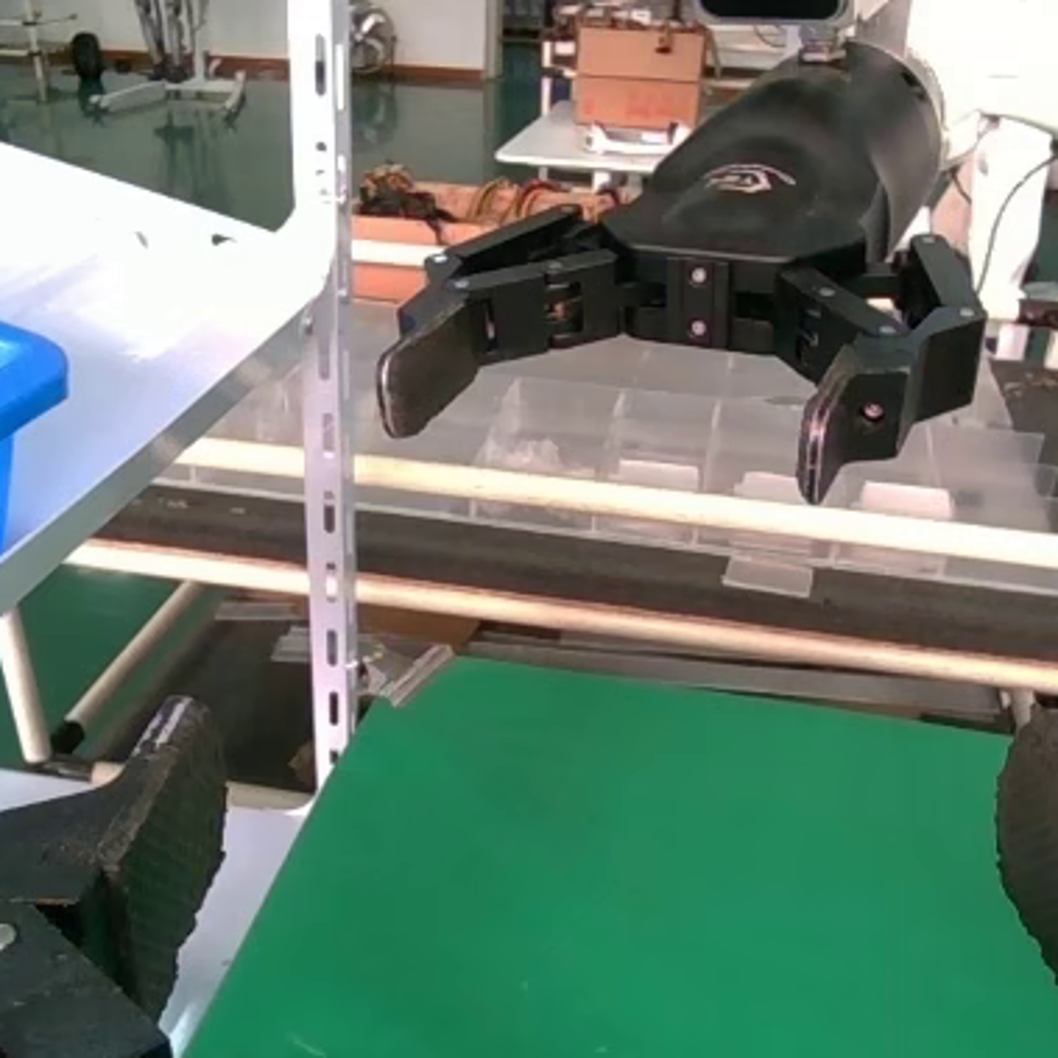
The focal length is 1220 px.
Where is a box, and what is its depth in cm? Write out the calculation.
Location: (635, 62)
Edges: (576, 76), (701, 80)
Span in the image = sqrt((701 - 576)^2 + (80 - 76)^2) = 125 px
Actual span ≈ 43.3 cm
Distance from the camera = focal length * actual span / span in the image = 1220 * 43.3 / 125 = 422.6 cm
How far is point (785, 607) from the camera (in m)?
1.070
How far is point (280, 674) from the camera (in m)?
1.773
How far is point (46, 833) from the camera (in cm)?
12.4
